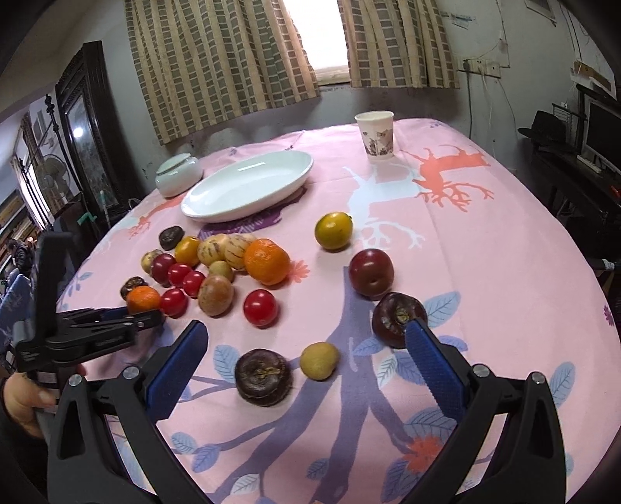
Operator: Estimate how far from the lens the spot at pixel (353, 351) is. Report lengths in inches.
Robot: 7 in.
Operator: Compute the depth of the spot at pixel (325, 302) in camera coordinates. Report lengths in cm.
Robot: 21 cm.
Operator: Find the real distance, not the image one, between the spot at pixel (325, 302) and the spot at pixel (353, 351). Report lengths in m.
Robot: 0.05 m.
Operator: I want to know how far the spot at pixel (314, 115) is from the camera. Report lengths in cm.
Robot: 100 cm.
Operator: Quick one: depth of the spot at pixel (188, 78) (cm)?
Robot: 86 cm.
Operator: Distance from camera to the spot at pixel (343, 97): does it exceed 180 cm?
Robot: No.
